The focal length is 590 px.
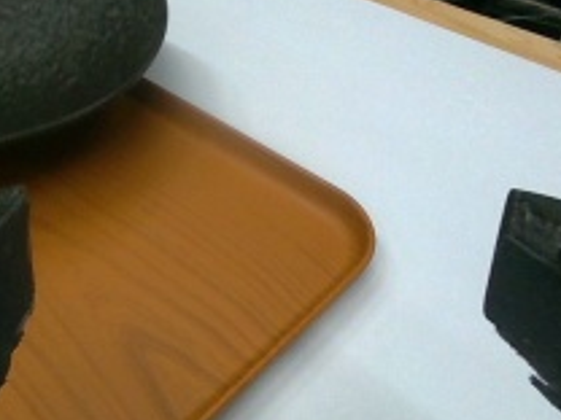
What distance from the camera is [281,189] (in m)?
0.292

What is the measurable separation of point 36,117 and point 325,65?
0.208 metres

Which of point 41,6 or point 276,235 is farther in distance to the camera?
point 41,6

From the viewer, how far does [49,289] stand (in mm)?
229

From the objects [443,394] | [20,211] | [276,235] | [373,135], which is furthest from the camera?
[373,135]

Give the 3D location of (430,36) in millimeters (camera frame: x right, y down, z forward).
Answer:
(108, -129, 447)

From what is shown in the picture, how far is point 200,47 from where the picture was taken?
1.303 feet

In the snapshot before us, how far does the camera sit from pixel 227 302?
0.238 m

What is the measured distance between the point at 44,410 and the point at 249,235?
0.115m

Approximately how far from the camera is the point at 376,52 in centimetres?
41.9

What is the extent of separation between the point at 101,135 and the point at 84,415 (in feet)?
0.523

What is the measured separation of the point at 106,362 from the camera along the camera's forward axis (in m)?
0.210

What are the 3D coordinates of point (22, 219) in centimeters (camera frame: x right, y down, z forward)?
(-3.8, 0.1, 8.3)

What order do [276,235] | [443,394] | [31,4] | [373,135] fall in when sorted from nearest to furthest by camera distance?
[443,394] → [276,235] → [31,4] → [373,135]

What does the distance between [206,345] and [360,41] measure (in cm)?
28.3

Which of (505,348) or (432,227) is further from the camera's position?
(432,227)

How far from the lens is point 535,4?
1837 millimetres

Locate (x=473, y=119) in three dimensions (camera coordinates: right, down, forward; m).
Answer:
(0.114, -0.054, 0.368)

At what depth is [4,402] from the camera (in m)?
0.192

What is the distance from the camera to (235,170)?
0.298m

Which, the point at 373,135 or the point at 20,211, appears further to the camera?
the point at 373,135

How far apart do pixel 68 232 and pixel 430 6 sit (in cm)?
38.6
